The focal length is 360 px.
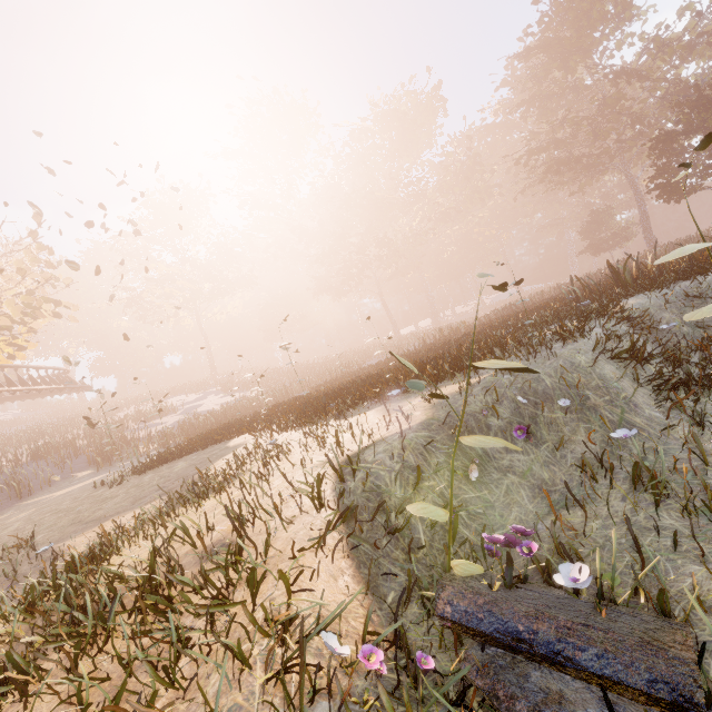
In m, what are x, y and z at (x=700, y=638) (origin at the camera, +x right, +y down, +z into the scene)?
(1.80, 1.47, 1.86)

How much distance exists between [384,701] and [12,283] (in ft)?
81.6

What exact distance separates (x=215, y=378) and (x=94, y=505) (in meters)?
39.2

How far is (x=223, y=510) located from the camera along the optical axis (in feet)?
14.4

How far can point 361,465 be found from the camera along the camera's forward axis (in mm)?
3639

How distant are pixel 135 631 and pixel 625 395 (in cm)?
533

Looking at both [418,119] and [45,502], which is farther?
[418,119]

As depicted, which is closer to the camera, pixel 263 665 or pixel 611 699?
pixel 611 699

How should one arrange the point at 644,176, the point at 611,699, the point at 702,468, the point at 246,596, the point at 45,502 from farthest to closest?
the point at 644,176 → the point at 45,502 → the point at 702,468 → the point at 246,596 → the point at 611,699

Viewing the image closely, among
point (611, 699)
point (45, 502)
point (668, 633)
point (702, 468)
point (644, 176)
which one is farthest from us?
point (644, 176)

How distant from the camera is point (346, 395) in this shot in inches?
345

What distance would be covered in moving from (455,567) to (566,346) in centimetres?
418

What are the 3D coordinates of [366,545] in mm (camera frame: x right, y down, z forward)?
(87, 1560, 2928)

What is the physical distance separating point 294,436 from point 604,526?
227 inches

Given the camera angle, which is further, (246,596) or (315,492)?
(315,492)

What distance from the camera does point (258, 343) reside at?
75312mm

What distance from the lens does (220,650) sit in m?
2.16

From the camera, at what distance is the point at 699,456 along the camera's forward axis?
3.17 m

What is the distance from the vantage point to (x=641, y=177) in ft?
184

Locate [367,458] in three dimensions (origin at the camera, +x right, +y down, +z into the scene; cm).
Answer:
(12, 108, 374)

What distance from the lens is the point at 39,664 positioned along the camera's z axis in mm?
2826

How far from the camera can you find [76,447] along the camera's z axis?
24.5 m

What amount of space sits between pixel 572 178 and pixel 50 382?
5266 cm
